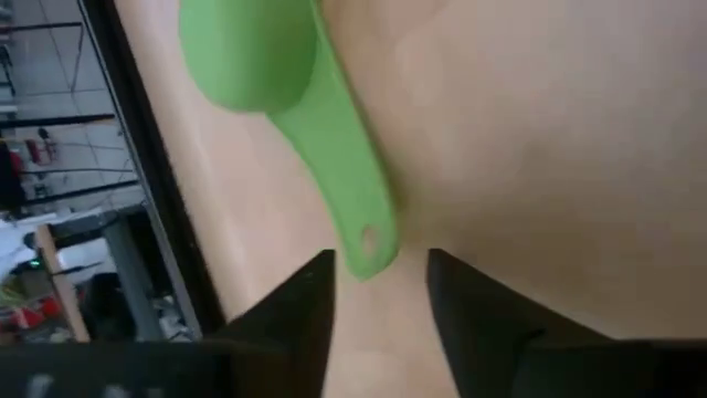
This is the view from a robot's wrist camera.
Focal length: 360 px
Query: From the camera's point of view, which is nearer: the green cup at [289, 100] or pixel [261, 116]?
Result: The green cup at [289, 100].
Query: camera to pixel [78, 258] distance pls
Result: 215.4 cm.
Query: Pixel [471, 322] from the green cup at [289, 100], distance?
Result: 9.7 cm.
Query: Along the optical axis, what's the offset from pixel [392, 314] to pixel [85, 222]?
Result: 189.3 cm.
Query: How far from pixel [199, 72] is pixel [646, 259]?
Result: 14.2 cm.
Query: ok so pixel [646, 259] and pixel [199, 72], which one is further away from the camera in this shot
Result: Pixel [199, 72].
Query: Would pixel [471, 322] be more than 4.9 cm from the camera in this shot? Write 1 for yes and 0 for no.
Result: 1
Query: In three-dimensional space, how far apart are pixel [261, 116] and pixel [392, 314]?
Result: 10.5 cm.
